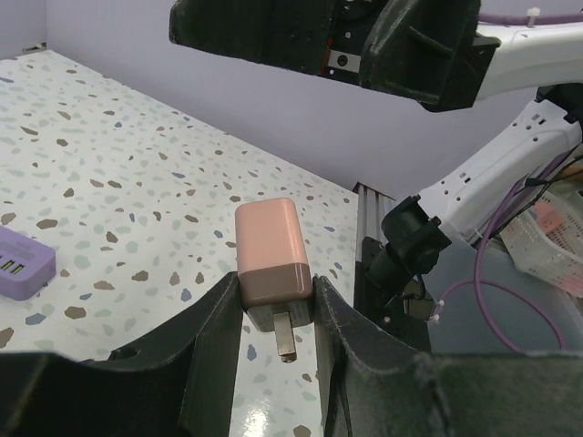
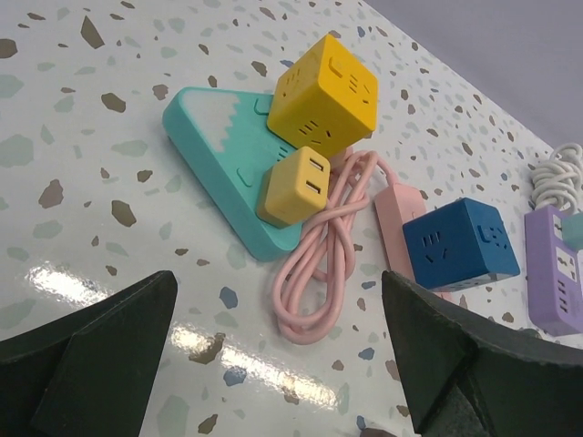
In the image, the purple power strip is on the right.
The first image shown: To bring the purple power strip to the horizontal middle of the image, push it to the right.
